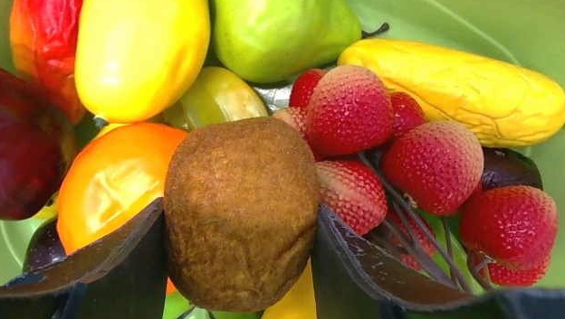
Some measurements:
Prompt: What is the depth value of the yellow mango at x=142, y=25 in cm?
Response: 17.1

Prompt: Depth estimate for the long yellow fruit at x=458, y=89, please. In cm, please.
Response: 20.4

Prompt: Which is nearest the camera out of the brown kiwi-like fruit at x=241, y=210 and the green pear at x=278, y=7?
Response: brown kiwi-like fruit

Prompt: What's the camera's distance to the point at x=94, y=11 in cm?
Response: 17.1

